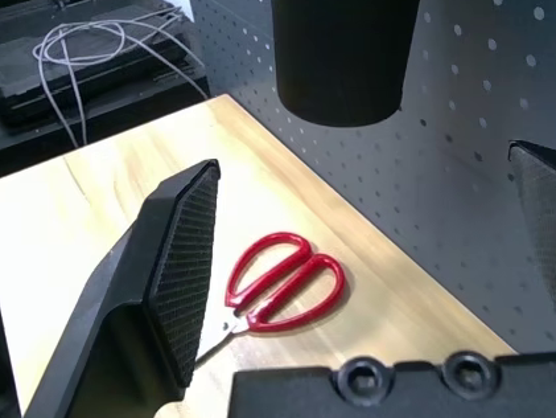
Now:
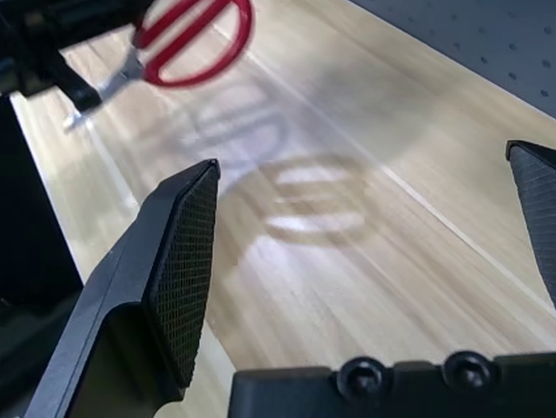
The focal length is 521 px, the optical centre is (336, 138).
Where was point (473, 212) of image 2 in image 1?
hidden
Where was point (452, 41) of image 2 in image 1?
[412, 243]
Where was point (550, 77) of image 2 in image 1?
[492, 297]
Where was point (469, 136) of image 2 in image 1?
[418, 337]
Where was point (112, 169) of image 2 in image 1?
hidden
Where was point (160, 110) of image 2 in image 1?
hidden
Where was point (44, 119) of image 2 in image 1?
[15, 250]
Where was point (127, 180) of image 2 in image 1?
hidden
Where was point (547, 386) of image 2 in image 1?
on the gripper
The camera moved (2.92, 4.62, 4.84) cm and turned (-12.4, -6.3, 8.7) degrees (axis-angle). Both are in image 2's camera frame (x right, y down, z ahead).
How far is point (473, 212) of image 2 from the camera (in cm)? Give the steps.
Same point in image 1: hidden, so can't triangulate
Estimated depth: about 28.5 cm
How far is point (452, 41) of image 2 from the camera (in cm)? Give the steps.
Same point in image 1: (412, 243)
Lens distortion: small
With the camera's turn undone = (412, 243) rotated by (12.4, 6.3, -8.7) degrees = (477, 113)
Parallax in y = 113 - 41 = 72 px
Pixels from centre = 113 - 138 = -25 px
Depth = (focal length * move down - pixels from centre * move ahead) / parallax = (521 * 4.62 - (-25) * 4.84) / 72 = (2407.02 - (-121)) / 72 = 2528.02 / 72 = 35.1 cm
